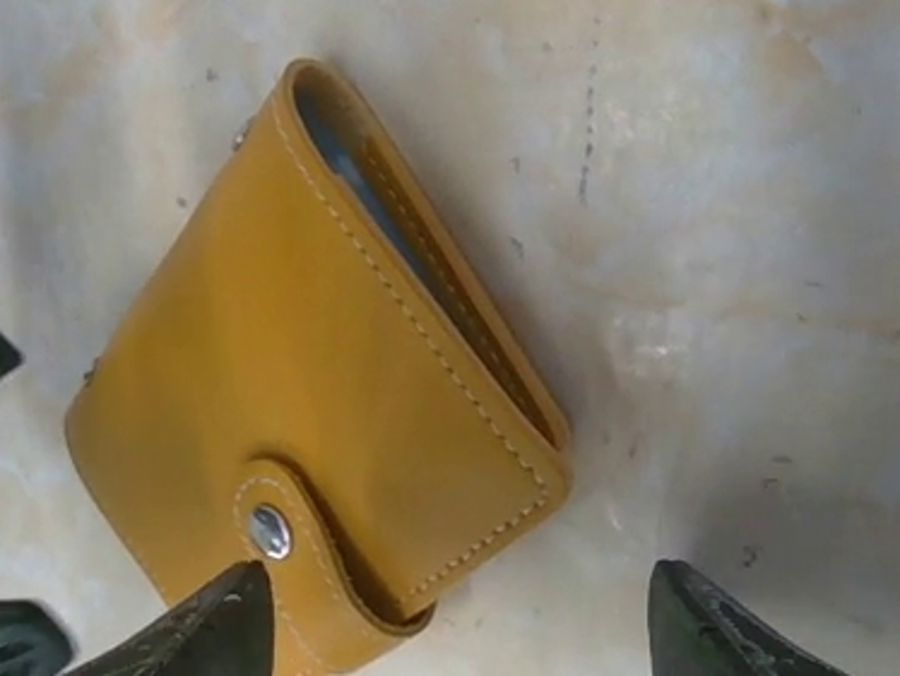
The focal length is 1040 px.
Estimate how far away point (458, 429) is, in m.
0.146
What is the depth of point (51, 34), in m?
0.208
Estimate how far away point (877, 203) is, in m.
0.121
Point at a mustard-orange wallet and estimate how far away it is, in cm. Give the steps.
Pixel: (314, 424)
Opposite edges: (183, 229), (432, 613)
Apparent size = √((432 - 183)² + (613 - 229)²) = 458 px
Actual size ≈ 7.5 cm
Depth = focal length × actual size / apparent size = 1040 × 7.5 / 458 = 17.0 cm
